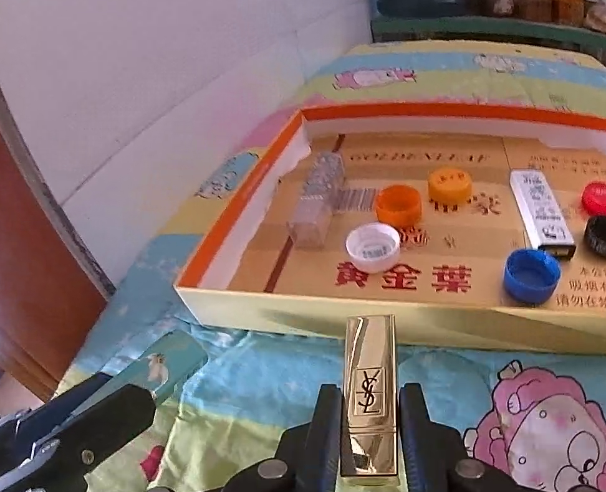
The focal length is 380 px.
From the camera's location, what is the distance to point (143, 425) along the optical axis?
0.127m

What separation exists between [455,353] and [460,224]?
9.3 centimetres

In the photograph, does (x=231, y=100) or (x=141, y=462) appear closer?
(x=141, y=462)

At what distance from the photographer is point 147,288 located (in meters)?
0.260

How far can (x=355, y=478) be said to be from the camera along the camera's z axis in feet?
0.315

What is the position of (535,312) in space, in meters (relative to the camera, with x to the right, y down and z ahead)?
(0.094, 0.026, 0.133)

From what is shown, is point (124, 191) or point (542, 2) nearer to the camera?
point (124, 191)

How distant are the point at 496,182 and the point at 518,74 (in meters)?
0.327

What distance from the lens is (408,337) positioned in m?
0.166

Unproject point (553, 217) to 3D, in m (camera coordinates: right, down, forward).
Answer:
(0.149, -0.022, 0.195)

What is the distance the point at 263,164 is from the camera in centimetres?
29.0

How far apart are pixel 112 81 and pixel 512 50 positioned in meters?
0.637

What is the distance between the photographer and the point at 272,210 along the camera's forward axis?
283 millimetres

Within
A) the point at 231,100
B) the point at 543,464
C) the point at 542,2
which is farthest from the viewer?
the point at 542,2

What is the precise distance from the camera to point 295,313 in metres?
0.176

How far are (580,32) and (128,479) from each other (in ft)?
3.843

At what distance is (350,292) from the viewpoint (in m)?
0.207
